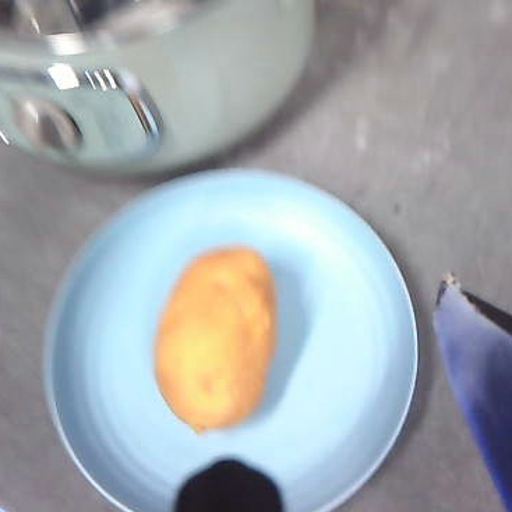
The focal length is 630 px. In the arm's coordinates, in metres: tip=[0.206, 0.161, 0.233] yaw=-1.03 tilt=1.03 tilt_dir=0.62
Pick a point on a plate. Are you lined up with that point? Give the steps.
Plate: pixel (324, 428)
Spot straight below the gripper: (267, 503)
Gap right in the image ≈ 0.031 m
Gap up in the image ≈ 0.034 m
Image right, in the arm's axes = (cos(yaw), sin(yaw)) = (cos(-1.03), sin(-1.03)) = (0.515, -0.857)
Image up, in the arm's axes = (-sin(yaw), cos(yaw)) = (0.857, 0.515)
Move = gap right × image right + gap up × image up = 0.031 × (0.515, -0.857) + 0.034 × (0.857, 0.515) = (0.045, -0.009) m
Goal = tip + move = (0.206, 0.161) + (0.045, -0.009) = (0.251, 0.152) m
Length of the move = √(0.045² + (-0.009)²) = 0.046 m
Lined up (within 0.02 m)? 0.046 ≥ 0.02, so no
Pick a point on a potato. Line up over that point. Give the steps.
Potato: pixel (215, 342)
Spot straight below the gripper: (267, 503)
Gap right in the image ≈ -0.020 m
Gap up in the image ≈ 0.060 m
Image right, in the arm's axes = (cos(yaw), sin(yaw)) = (cos(-1.03), sin(-1.03)) = (0.515, -0.857)
Image up, in the arm's axes = (-sin(yaw), cos(yaw)) = (0.857, 0.515)
Move = gap right × image right + gap up × image up = -0.020 × (0.515, -0.857) + 0.060 × (0.857, 0.515) = (0.041, 0.048) m
Goal = tip + move = (0.206, 0.161) + (0.041, 0.048) = (0.247, 0.209) m
Length of the move = √(0.041² + 0.048²) = 0.063 m
Lined up to begin with (within 0.02 m)? 0.063 ≥ 0.02, so no
